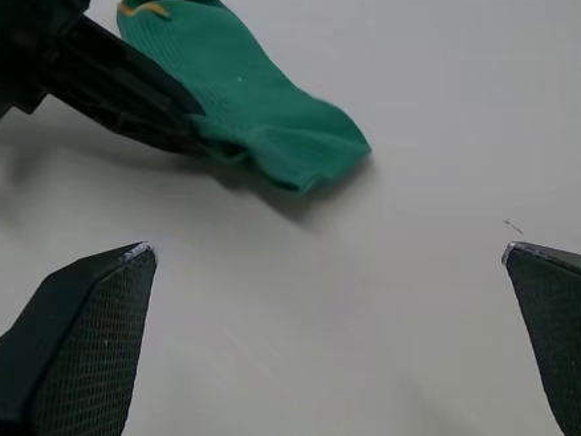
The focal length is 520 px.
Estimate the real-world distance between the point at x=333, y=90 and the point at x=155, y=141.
approximately 13.4 cm
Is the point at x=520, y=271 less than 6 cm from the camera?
no
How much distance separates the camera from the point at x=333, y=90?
approximately 32.2 cm
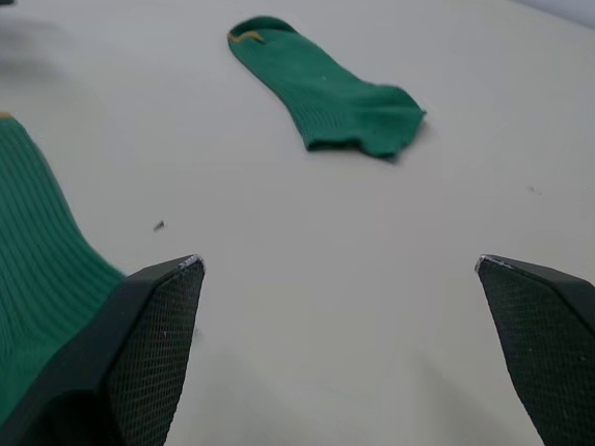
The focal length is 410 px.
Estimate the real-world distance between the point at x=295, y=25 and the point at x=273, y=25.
approximately 4.3 cm
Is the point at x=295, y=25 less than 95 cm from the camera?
yes
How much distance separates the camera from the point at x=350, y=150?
approximately 26.4 cm
